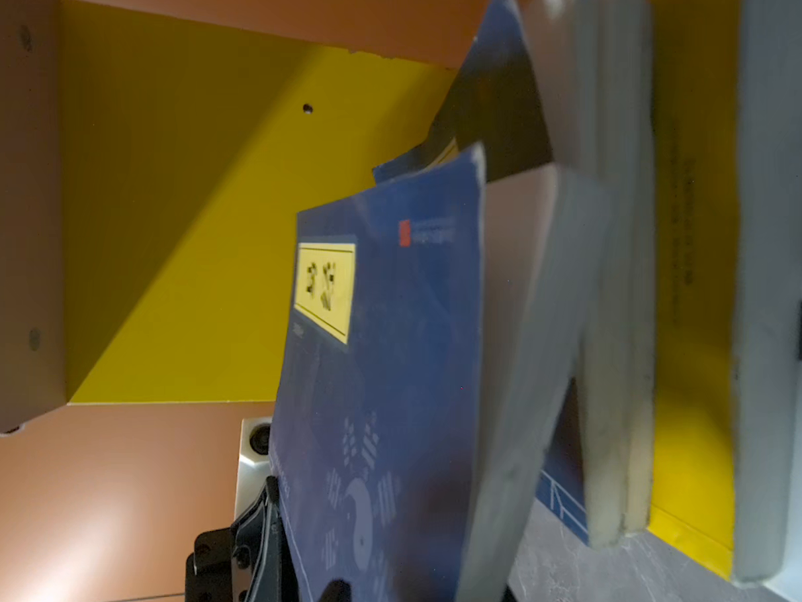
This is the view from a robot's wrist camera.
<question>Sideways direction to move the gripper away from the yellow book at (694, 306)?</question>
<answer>left</answer>
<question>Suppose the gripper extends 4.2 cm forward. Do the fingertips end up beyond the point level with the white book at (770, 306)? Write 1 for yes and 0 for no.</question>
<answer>1</answer>
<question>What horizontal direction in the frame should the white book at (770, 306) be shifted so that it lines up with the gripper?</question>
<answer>left</answer>
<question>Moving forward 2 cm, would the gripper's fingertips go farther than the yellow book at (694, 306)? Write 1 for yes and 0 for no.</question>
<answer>0</answer>
